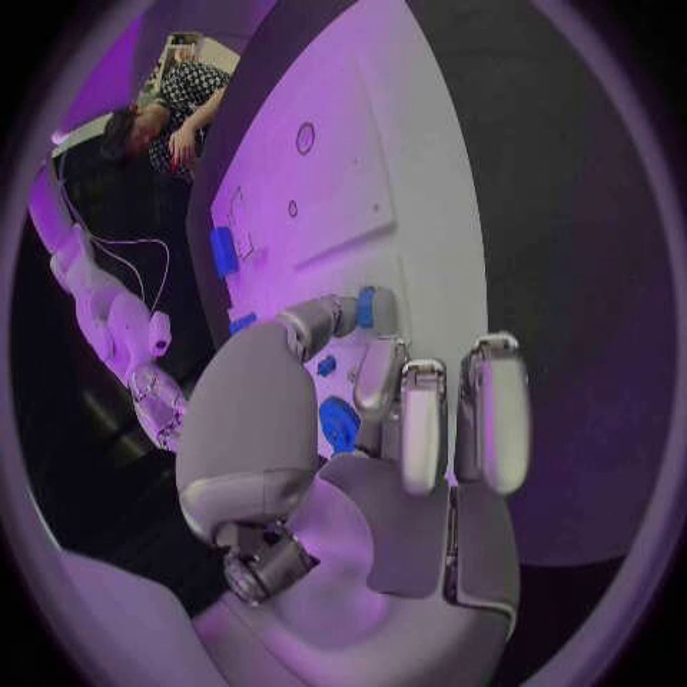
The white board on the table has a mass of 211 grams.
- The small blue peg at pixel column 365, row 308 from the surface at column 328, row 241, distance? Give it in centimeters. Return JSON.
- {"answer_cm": 5.6}
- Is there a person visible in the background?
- Yes, a person in a patterned top is in the background.
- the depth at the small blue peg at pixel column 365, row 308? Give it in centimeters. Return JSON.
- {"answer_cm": 12.2}
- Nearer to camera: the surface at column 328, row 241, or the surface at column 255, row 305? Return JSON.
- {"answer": "surface at column 328, row 241"}
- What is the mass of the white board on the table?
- The white board has a mass of 211 grams.
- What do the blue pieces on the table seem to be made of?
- They seem to be made of plastic.
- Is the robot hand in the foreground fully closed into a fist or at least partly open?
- Partly open
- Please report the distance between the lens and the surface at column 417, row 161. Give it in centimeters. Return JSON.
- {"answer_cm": 9.0}
